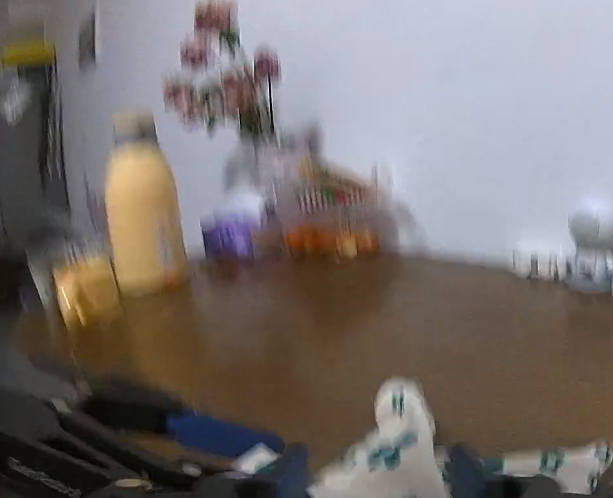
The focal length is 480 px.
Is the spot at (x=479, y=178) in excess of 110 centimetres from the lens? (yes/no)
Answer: No
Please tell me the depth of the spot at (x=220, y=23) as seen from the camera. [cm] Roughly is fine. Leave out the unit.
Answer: 93
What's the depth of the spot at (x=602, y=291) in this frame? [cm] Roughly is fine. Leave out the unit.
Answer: 64
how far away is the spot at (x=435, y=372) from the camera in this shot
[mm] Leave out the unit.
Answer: 444
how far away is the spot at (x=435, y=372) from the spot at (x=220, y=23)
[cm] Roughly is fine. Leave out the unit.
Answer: 82
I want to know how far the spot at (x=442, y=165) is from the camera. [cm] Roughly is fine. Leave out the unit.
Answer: 91
